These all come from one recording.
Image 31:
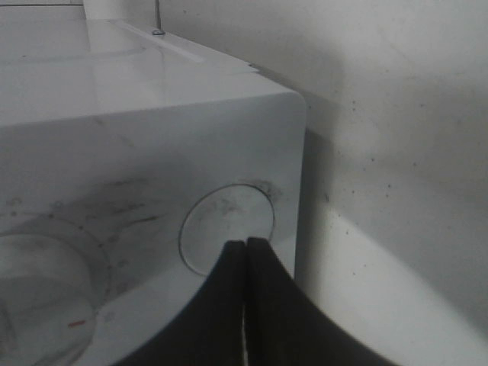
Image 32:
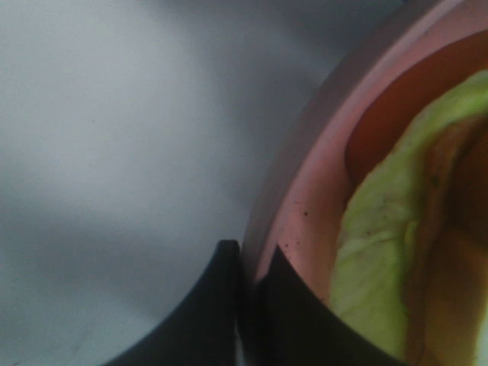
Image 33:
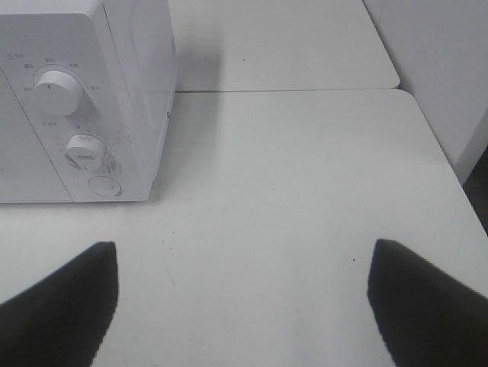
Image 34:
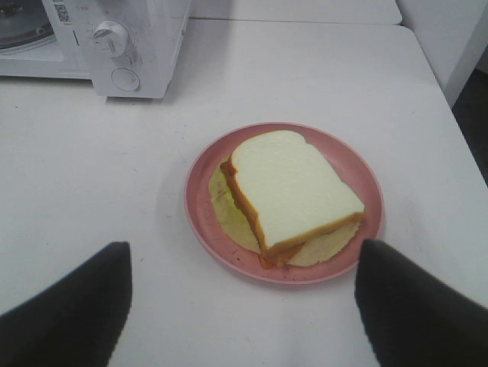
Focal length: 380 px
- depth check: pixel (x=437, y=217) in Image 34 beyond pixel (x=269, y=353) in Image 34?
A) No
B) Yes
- B
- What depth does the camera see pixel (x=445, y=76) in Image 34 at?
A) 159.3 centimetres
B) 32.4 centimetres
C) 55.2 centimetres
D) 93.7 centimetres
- C
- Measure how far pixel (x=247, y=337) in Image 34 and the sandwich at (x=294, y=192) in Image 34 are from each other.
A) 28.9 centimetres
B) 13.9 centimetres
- B
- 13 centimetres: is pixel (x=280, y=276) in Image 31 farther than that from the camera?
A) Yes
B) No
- B
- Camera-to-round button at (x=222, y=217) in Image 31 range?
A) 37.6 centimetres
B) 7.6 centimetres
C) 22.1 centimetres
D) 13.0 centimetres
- D
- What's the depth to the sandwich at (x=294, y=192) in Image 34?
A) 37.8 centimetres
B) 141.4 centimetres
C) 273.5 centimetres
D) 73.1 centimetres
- A
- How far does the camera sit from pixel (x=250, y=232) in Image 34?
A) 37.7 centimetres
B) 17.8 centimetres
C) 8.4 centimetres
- A
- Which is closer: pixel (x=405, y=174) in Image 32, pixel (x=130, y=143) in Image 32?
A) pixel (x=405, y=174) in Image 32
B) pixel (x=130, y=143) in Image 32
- A
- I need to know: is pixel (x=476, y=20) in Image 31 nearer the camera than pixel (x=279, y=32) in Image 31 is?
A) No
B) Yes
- B
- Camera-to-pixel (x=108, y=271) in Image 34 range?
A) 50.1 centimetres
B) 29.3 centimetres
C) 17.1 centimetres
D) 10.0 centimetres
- D
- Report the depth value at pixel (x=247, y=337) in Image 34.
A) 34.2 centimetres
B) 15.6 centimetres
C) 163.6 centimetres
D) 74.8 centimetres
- A
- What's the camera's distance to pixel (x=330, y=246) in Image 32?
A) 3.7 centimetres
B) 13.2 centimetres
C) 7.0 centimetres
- B
